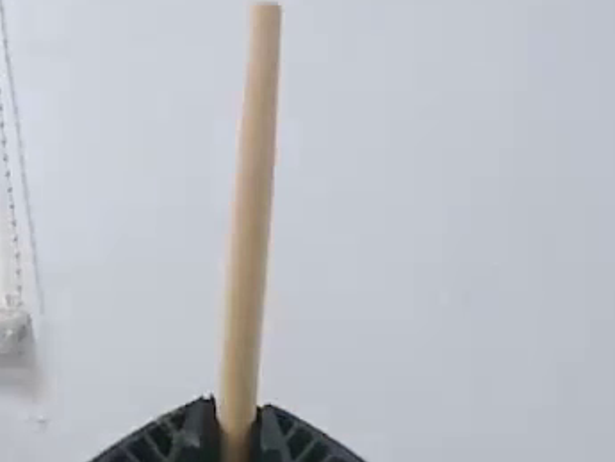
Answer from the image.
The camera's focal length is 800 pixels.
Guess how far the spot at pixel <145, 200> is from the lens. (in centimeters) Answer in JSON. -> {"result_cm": 54.8}
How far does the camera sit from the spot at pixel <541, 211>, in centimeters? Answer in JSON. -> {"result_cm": 41.8}
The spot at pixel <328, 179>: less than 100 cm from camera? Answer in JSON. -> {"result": true}
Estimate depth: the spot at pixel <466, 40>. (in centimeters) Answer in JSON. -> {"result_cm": 42.7}
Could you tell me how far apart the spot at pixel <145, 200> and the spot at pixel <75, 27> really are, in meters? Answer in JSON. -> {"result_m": 0.131}
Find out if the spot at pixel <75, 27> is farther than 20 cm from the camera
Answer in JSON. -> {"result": true}
